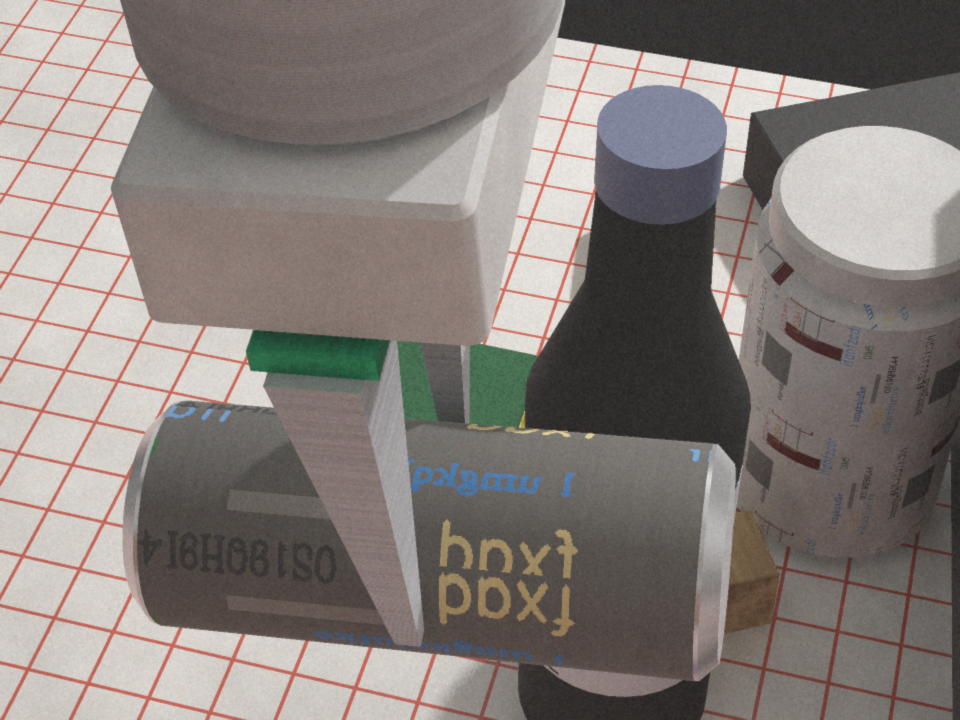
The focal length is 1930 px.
The range from the camera to pixel (350, 142) is 30.4cm.
From the camera's viewpoint, the farther of the can at (485, 537) and the jar at (853, 342) is the jar.
The depth at pixel (463, 392) is 44.5cm.
Weighing pixel (876, 127) against pixel (953, 139) for camera distance, the nearer is pixel (876, 127).
Comparing pixel (158, 277) and pixel (655, 712), the more distant object is pixel (655, 712).
Pixel (846, 401) lies at roughly 58.6cm from the camera.
